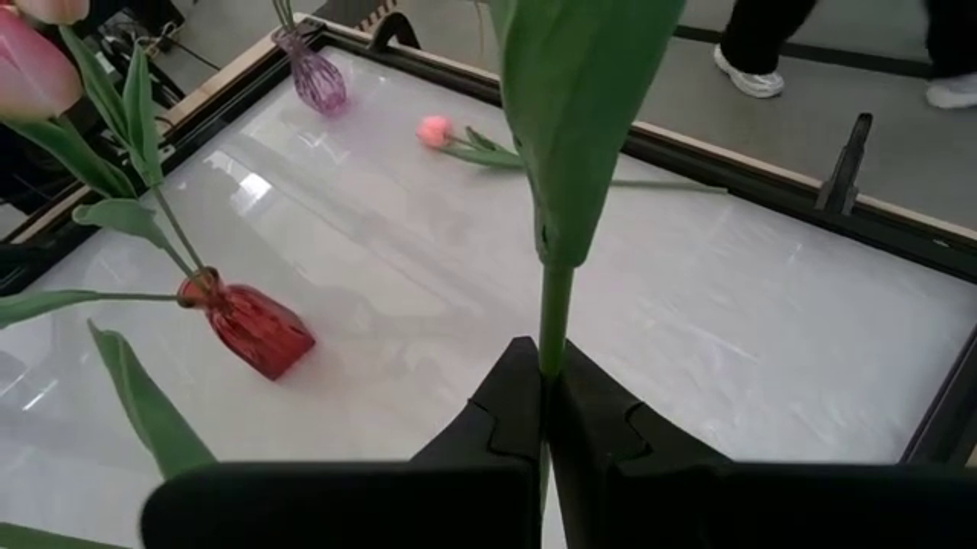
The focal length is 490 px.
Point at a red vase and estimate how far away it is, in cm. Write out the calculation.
Position in the image: (260, 328)
Endpoints: (224, 343), (264, 294)
Size in the image = √((264 - 224)² + (343 - 294)²) = 63 px
Actual size ≈ 5.1 cm
Distance = focal length × actual size / size in the image = 490 × 5.1 / 63 = 39.7 cm
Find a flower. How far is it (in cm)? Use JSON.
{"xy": [435, 124], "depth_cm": 55.5}
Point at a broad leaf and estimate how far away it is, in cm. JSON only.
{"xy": [582, 46], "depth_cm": 6.6}
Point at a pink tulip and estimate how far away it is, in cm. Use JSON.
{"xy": [38, 77], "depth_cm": 20.0}
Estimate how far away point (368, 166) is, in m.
0.59
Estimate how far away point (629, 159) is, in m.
0.48
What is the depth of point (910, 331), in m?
0.33
